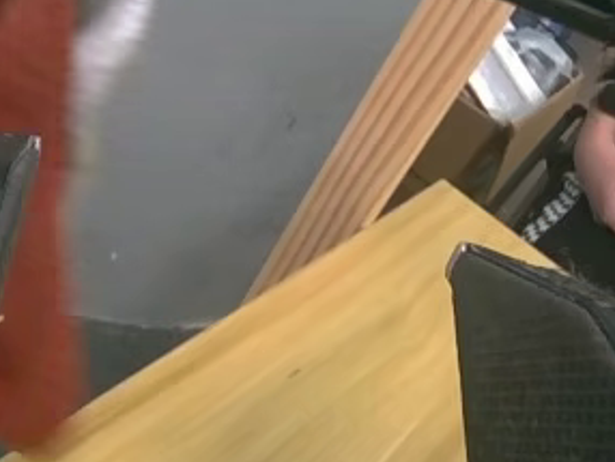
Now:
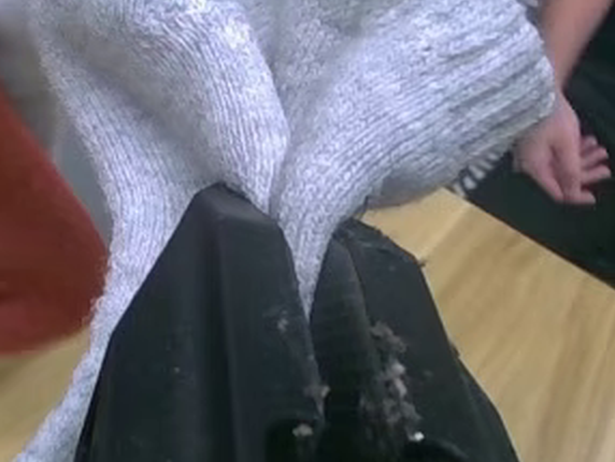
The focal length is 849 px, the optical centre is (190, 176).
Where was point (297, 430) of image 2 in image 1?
on the gripper
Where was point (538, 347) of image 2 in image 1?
out of view
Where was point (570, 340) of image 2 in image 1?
out of view
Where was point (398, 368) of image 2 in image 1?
on the gripper
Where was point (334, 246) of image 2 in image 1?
on the gripper
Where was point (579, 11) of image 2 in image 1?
out of view
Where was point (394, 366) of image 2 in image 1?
on the gripper
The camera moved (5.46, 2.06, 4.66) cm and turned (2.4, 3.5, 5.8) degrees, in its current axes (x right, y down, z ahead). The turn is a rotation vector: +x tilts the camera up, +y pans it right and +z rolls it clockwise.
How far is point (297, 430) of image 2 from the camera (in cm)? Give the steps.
In image 1: it moves with the camera, so can't triangulate
Estimated depth ≈ 6.0 cm
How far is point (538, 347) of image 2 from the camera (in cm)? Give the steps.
In image 1: out of view, so can't triangulate
Estimated depth ≈ 44.1 cm
